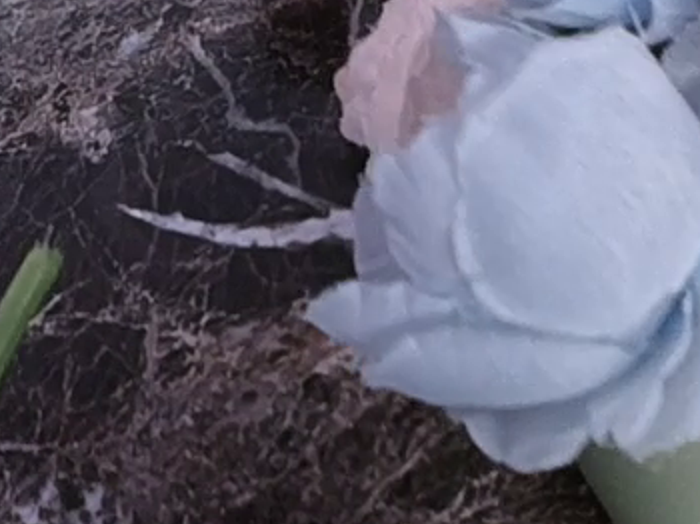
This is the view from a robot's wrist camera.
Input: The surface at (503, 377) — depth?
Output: Around 2.9 inches.
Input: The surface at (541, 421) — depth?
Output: Around 3.1 inches.
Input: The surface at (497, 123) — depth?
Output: Around 2.6 inches.
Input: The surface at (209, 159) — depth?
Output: Around 5.8 inches.
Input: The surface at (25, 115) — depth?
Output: Around 6.0 inches.
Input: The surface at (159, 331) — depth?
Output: Around 5.3 inches.
